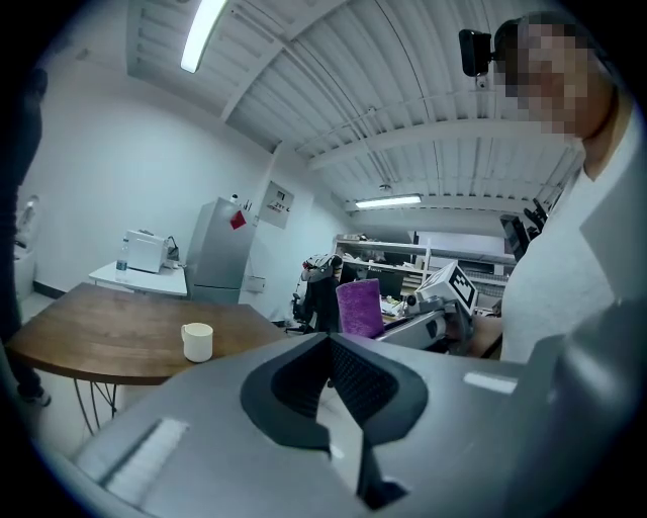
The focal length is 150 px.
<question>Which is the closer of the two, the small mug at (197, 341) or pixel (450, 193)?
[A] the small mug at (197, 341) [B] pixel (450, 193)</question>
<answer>A</answer>
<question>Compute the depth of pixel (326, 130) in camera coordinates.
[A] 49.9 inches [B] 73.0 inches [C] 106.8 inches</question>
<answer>B</answer>
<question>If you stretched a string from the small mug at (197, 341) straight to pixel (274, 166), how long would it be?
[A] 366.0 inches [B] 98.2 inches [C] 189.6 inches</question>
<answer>B</answer>
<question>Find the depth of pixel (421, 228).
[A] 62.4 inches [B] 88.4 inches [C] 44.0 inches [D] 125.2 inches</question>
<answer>D</answer>
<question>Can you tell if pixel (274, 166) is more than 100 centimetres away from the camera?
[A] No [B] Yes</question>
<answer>B</answer>
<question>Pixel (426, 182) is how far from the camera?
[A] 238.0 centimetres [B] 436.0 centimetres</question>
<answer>A</answer>
